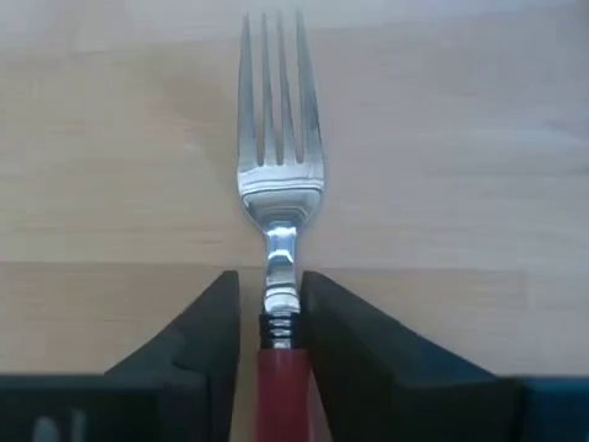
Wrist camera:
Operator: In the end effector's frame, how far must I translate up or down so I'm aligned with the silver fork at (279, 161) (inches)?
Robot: 1.2 up
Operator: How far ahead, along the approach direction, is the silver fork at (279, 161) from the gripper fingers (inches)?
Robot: 0.8
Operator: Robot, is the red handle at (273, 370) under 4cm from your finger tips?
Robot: Yes.
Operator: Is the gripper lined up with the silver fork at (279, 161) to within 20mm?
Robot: No.
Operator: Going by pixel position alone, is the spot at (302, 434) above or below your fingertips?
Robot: Below.
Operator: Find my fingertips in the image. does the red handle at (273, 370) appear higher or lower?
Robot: Lower.
